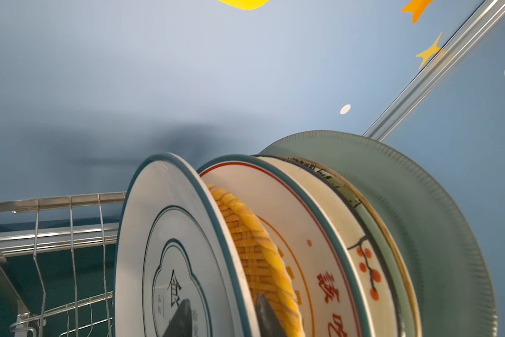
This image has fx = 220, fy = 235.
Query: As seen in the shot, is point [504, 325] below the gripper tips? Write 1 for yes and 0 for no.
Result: 1.
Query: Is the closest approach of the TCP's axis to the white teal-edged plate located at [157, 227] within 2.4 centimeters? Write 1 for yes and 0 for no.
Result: 0
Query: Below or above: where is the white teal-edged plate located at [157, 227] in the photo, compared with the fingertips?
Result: In the photo, the white teal-edged plate located at [157, 227] is above the fingertips.
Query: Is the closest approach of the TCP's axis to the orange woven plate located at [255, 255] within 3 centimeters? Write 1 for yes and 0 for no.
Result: 1
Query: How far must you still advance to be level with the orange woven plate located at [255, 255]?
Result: Close to 2.6 centimeters.
